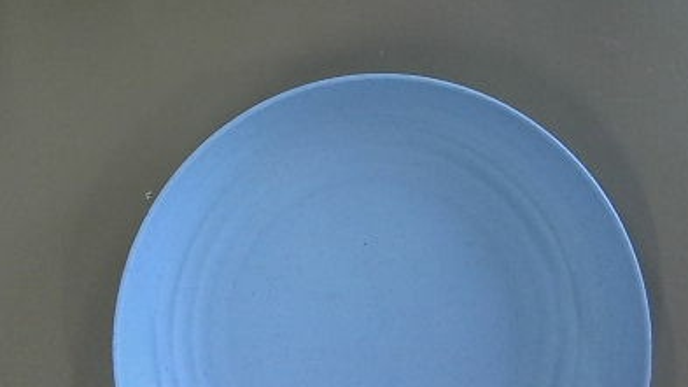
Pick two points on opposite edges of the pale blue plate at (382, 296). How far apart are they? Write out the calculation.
Actual size ≈ 22.5 cm
Edges: (118, 293), (648, 293)
Apparent size = 648 - 118 = 530 px
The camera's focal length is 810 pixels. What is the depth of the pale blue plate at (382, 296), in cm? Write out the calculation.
Distance = focal length * actual size / apparent size = 810 * 22.5 / 530 = 34.4 cm
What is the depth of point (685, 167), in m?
0.38
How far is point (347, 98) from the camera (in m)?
0.35
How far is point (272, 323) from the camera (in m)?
0.36
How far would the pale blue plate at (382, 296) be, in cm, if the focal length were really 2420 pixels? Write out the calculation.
Distance = focal length * actual size / apparent size = 2420 * 22.5 / 530 = 102.7 cm
